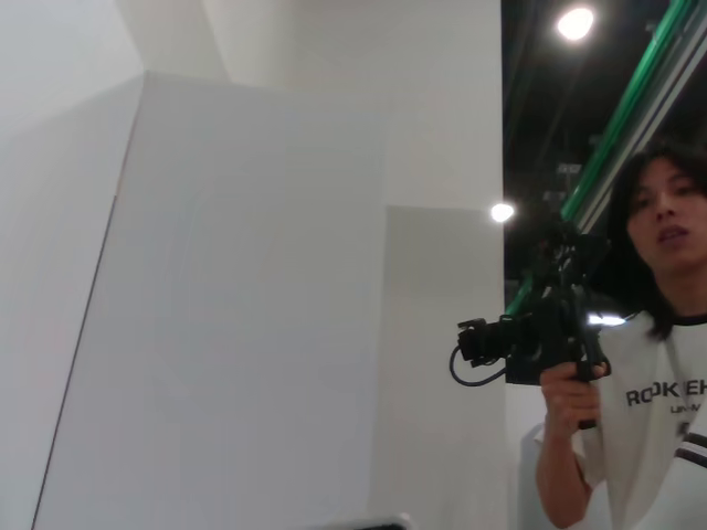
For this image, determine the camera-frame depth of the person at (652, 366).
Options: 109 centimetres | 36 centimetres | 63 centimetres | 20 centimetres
109 centimetres

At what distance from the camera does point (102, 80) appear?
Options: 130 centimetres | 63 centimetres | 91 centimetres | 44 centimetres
91 centimetres

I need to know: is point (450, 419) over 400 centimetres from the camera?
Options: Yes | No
No

